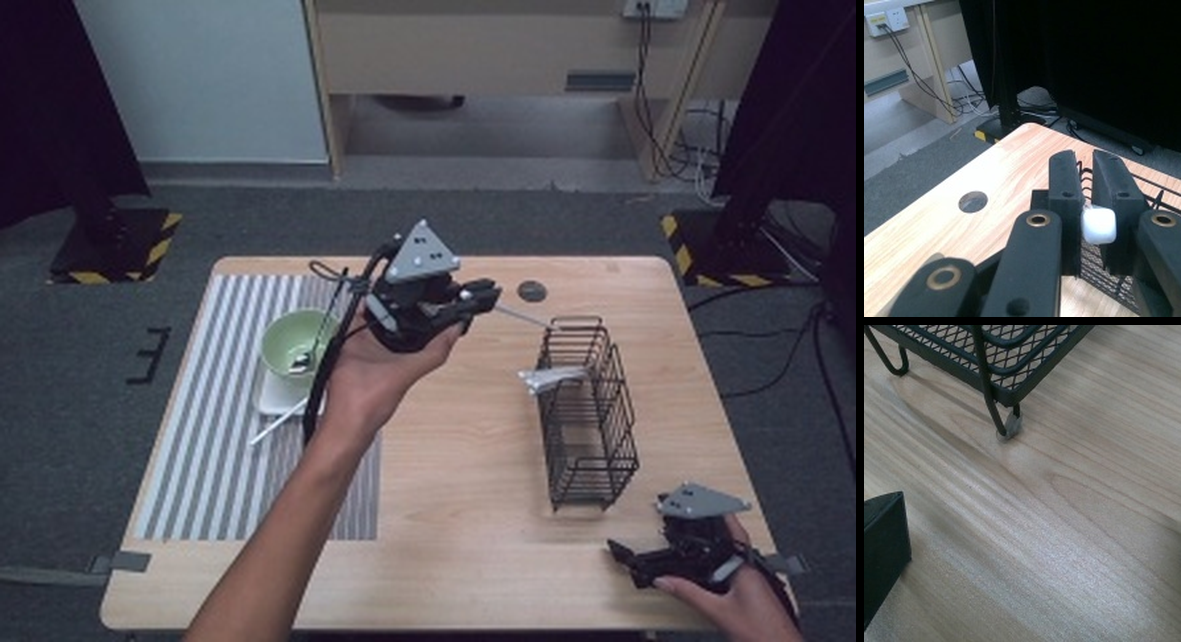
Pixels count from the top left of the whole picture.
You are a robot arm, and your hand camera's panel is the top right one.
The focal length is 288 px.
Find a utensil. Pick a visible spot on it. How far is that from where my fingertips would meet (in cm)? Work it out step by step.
Where the fingertips would meet: pixel (1077, 177), depth ~ 11.4 cm
Utensil: pixel (1099, 226), depth ~ 7.8 cm
Forward = object depth - fingertip depth = 7.8 - 11.4 = -3.6 cm
Right of the fingertips ~ 0.3 cm
Down from the fingertips ~ 1.1 cm
Straight-line distance = sqrt(forward**2 + right**2 + down**2) = sqrt((-3.6)**2 + 0.3**2 + 1.1**2) = 3.8 cm
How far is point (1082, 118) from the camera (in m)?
1.61
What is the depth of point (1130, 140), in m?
1.50
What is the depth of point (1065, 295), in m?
0.37
